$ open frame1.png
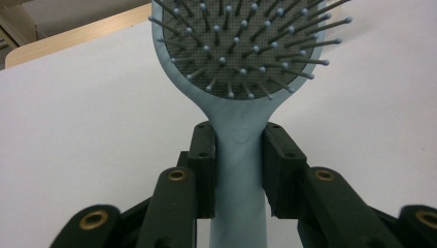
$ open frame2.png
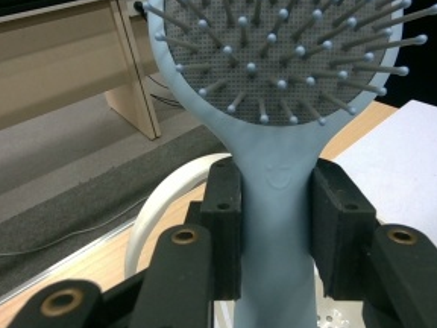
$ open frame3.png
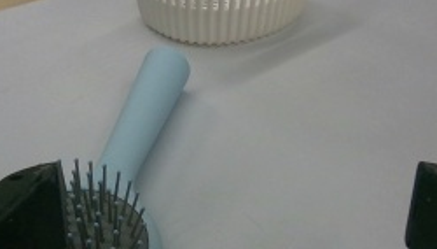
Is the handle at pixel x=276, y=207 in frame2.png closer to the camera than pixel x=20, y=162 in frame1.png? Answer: yes
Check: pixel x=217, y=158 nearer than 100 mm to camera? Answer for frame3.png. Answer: no
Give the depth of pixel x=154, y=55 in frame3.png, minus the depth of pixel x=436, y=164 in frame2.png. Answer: -96 mm
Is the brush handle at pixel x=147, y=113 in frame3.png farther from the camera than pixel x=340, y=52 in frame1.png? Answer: no
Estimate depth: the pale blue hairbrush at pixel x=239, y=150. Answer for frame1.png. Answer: 90 mm
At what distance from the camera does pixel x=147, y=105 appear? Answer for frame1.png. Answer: 244 mm
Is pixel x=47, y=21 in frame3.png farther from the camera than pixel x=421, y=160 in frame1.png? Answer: yes
